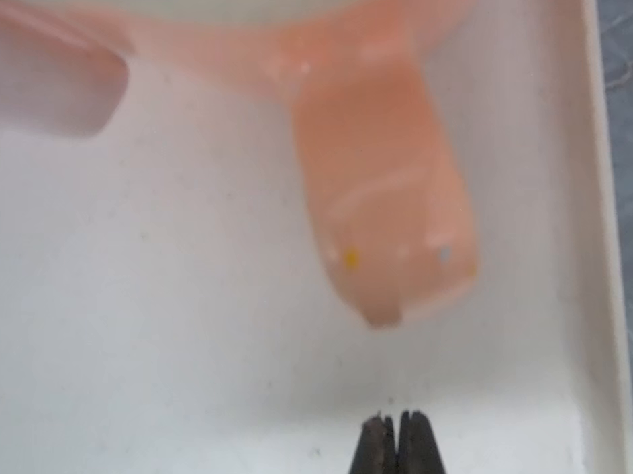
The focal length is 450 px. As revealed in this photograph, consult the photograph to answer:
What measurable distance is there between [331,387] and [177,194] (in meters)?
0.05

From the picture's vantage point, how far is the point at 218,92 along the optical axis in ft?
0.33

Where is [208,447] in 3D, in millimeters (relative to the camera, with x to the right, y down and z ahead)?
(-23, 44, 115)

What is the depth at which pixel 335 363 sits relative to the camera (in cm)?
10.9

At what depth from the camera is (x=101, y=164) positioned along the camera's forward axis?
10.7 cm

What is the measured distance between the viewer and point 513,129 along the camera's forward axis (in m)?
0.10

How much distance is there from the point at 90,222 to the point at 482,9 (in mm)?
98

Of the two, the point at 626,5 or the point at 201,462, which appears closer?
the point at 626,5

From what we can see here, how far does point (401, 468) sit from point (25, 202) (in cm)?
9.3

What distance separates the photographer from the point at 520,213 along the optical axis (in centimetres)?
9.8

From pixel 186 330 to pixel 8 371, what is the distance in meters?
0.04

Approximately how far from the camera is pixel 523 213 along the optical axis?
0.322ft

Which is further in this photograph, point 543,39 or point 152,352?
point 152,352

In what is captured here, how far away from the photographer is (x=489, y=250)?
10.0 centimetres

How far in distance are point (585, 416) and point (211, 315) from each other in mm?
91

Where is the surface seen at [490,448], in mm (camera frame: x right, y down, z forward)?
(42, 47, 108)

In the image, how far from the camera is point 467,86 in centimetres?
9.5

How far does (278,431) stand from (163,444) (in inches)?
1.02

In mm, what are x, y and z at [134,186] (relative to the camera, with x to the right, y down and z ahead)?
(-39, -11, 107)

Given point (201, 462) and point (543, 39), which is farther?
point (201, 462)

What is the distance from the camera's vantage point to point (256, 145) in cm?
10.3
